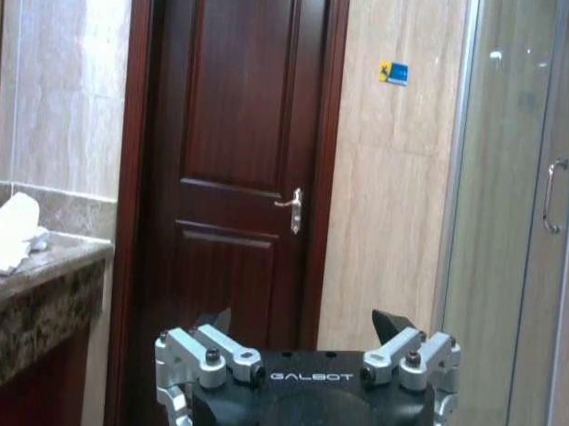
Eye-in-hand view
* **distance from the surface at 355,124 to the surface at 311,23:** 1.2 feet
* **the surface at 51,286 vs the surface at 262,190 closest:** The surface at 51,286
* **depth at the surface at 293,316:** 4.1 feet
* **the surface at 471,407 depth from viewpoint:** 3.4 feet
